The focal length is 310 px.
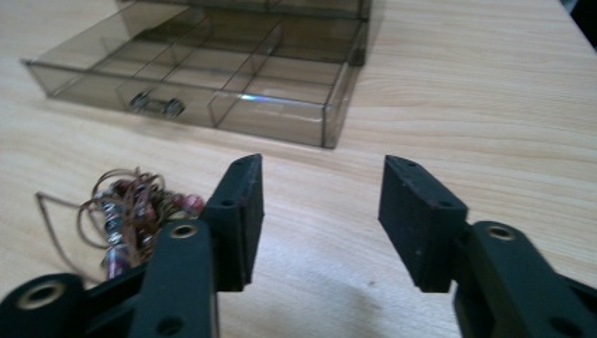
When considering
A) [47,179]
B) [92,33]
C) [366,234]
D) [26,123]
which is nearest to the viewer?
[366,234]

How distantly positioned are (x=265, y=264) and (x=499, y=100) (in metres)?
0.197

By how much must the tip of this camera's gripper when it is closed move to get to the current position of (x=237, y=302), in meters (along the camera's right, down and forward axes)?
(-0.033, 0.047, 0.009)

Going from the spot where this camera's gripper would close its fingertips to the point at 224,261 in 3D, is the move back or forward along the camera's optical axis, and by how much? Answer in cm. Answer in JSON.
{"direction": "back", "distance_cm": 4.0}

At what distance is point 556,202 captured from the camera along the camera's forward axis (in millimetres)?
151

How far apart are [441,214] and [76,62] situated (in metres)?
0.295

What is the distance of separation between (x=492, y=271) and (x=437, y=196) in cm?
2.2

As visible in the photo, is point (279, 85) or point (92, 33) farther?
point (92, 33)

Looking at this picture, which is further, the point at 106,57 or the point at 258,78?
the point at 106,57

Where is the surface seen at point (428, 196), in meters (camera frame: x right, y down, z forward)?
(0.031, 0.007, 0.073)

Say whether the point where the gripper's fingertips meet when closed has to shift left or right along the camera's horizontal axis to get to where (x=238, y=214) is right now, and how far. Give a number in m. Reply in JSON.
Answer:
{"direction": "left", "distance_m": 0.022}

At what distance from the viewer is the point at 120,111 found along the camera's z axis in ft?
0.712

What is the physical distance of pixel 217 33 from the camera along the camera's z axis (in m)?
0.282

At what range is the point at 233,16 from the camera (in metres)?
0.266

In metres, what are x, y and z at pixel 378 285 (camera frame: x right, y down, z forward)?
(0.033, 0.047, 0.124)

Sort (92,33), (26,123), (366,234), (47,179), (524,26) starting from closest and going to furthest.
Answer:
(366,234) → (47,179) → (26,123) → (92,33) → (524,26)

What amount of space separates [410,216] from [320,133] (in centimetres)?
10.5

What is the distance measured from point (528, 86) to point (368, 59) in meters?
0.121

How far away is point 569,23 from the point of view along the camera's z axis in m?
0.301

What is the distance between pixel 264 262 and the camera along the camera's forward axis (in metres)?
0.133

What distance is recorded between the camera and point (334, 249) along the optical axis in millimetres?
137

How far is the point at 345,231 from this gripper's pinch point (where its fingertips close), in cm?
4.0

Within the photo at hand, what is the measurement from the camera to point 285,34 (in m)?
0.266

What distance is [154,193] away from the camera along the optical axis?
5.63 inches

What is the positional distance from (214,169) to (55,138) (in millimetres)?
116

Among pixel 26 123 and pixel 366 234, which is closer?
pixel 366 234

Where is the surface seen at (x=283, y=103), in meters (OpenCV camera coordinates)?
(-0.008, -0.036, 0.169)
